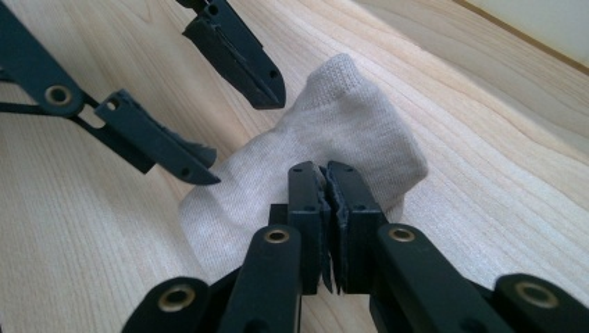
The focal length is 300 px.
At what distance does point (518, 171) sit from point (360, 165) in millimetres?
88

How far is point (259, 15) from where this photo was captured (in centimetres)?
19.0

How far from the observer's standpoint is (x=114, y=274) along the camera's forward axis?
126 millimetres

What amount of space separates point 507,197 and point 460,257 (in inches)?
1.34

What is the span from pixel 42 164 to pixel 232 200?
0.12 m

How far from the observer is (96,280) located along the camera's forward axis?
12.6cm

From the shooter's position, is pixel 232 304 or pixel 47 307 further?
pixel 47 307

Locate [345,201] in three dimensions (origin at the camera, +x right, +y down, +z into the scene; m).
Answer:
(0.012, 0.008, 0.069)

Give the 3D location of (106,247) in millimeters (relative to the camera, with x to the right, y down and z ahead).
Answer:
(-83, 36, 132)

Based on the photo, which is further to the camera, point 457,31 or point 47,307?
point 457,31

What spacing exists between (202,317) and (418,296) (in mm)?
35

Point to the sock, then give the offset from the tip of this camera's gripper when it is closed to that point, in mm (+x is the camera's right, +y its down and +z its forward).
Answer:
[347,110], offset (7, -23, -25)

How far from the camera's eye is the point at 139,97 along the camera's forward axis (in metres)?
0.17

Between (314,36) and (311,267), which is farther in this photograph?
(314,36)

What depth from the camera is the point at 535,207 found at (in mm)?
122

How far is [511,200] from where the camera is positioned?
0.12 metres

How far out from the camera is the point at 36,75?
0.07 metres

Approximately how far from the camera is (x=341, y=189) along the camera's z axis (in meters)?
0.07
